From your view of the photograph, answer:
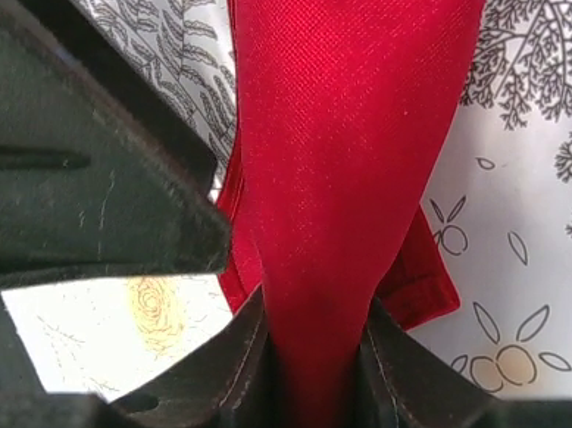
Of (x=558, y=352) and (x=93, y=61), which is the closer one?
(x=558, y=352)

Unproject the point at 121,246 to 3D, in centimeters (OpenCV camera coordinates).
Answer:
(-3.2, 0.6, 11.5)

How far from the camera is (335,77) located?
0.09 metres

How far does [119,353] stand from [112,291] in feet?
0.09

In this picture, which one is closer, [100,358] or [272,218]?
[272,218]

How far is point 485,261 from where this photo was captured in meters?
0.13

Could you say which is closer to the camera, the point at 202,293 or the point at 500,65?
the point at 500,65

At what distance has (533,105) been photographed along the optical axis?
0.375ft

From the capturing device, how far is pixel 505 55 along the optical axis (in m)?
0.12

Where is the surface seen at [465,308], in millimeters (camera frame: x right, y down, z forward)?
(42, 22, 133)

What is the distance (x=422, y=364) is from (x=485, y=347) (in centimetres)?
4.9

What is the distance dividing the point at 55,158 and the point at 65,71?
15mm

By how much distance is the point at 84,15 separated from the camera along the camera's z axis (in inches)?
5.66

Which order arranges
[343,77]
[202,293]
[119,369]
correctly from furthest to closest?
[119,369], [202,293], [343,77]

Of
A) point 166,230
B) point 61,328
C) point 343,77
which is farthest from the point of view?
point 61,328

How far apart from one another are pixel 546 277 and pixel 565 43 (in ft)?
0.16

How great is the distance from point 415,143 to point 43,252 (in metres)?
0.07

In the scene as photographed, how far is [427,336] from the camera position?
14.1cm

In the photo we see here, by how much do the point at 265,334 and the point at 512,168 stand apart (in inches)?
2.44

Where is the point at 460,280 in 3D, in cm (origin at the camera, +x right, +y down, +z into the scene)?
(4.1, 1.5, 13.2)

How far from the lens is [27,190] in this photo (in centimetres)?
10.7

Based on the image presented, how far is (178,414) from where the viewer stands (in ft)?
0.23

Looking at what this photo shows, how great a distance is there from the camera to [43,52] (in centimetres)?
9.9
